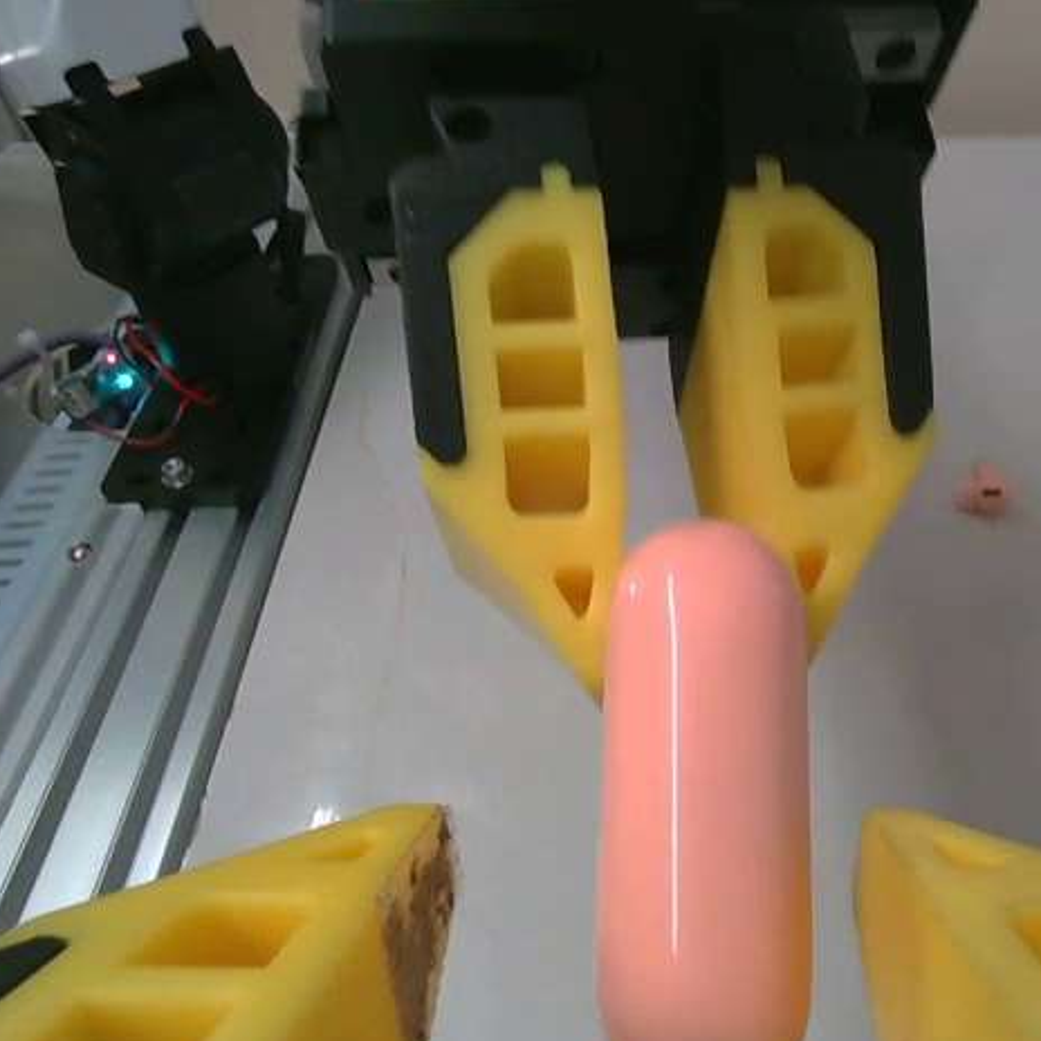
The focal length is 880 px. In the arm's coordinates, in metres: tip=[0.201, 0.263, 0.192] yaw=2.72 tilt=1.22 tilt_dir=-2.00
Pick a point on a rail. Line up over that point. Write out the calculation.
Rail: pixel (131, 669)
Spot straight below the gripper: (654, 850)
Error right in the picture ≈ -0.196 m
Error up in the picture ≈ 0.150 m
Picture right, in the arm's axes = (cos(yaw), sin(yaw)) = (cos(2.72), sin(2.72)) = (-0.912, 0.409)
Picture up, in the arm's axes = (-sin(yaw), cos(yaw)) = (-0.409, -0.912)
Move = error right × picture right + error up × picture up = -0.196 × (-0.912, 0.409) + 0.150 × (-0.409, -0.912) = (0.117, -0.217) m
New position = tip + move = (0.201, 0.263) + (0.117, -0.217) = (0.318, 0.046) m
Length of the move = √(0.117² + (-0.217)²) = 0.247 m
Already lined up (within 0.02 m)? 0.247 ≥ 0.02, so no
